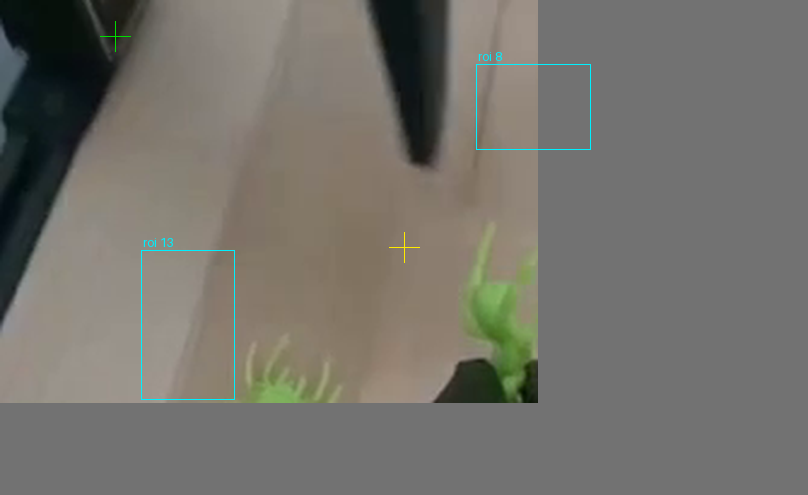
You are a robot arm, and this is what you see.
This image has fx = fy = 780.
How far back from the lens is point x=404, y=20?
Roughly 16.0 centimetres
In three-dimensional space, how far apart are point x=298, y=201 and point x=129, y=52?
Roughly 7.6 centimetres
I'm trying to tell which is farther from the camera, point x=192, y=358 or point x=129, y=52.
Point x=129, y=52
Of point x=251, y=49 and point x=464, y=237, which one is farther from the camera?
Point x=251, y=49
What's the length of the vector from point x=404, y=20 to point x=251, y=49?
Roughly 11.7 centimetres
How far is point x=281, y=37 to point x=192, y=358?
Roughly 11.4 centimetres
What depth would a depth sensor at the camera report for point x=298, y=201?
Roughly 24.6 centimetres
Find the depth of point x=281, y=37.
Roughly 27.4 centimetres
